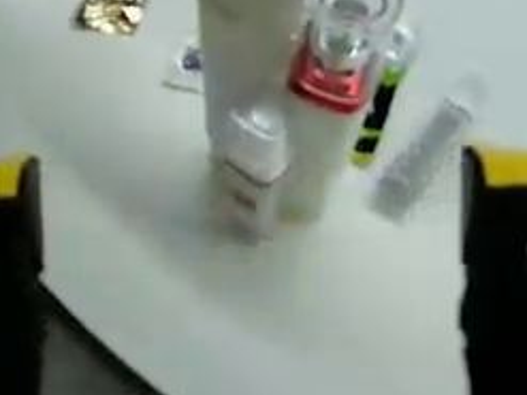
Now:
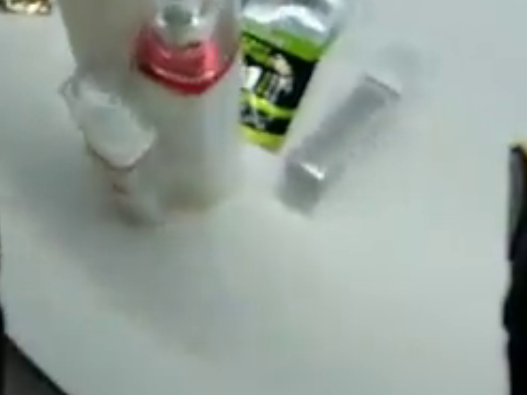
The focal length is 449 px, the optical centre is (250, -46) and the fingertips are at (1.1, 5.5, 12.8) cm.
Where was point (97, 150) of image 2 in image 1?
[238, 166]
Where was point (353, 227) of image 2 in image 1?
[440, 235]
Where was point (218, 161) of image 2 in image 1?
[336, 177]
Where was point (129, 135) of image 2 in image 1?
[273, 153]
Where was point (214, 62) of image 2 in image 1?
[364, 88]
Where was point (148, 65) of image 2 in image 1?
[305, 88]
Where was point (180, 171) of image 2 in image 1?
[300, 186]
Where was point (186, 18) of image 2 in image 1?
[348, 48]
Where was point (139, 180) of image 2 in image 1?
[270, 195]
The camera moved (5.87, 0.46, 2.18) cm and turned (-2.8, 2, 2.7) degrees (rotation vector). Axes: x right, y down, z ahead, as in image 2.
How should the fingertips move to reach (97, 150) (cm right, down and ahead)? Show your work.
Match in image 1: (238, 166)
Lens distortion: too large to triangulate
Depth by eye ≈ 17.0 cm
Right of the camera ≈ -6.5 cm
Down from the camera ≈ 8.3 cm
From the fingertips = (right, down, depth) - fingertips = (-6.5, 8.3, 17.0) - (1.1, 5.5, 12.8) = (-7.6, 2.8, 4.2) cm
Between the fingers? no
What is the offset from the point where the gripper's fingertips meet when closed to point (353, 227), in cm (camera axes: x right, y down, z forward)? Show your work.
Match in image 1: (440, 235)
Lens distortion: too large to triangulate
Depth by eye ≈ 21.8 cm
Right of the camera ≈ 5.9 cm
Down from the camera ≈ 15.6 cm
From the fingertips = (right, down, depth) - fingertips = (5.9, 15.6, 21.8) - (1.1, 5.5, 12.8) = (4.8, 10.1, 9.0) cm
Between the fingers? no
